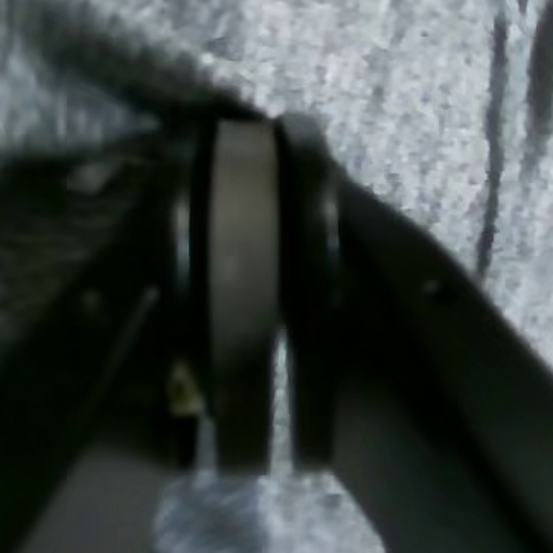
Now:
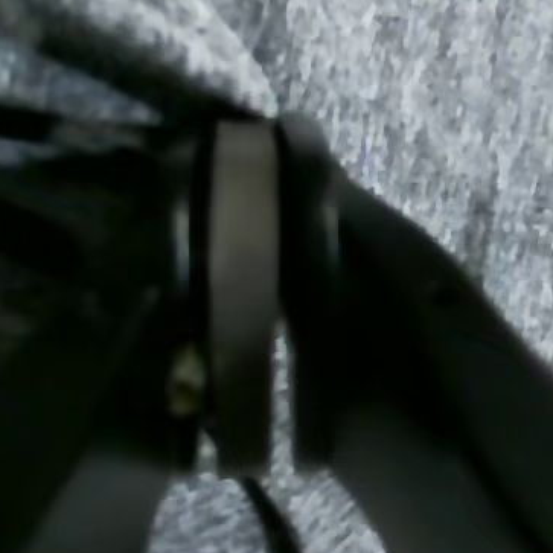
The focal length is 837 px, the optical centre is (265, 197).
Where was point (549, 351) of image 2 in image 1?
out of view
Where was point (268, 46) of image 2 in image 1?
hidden
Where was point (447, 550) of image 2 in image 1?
on the gripper
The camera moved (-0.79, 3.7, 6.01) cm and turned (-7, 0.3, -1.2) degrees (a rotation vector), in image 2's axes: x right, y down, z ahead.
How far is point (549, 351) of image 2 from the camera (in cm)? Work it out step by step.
Same point in image 1: out of view, so can't triangulate
Depth by eye: about 16.5 cm
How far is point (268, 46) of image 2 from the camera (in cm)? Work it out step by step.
Same point in image 1: hidden, so can't triangulate
Depth by eye: about 14.8 cm
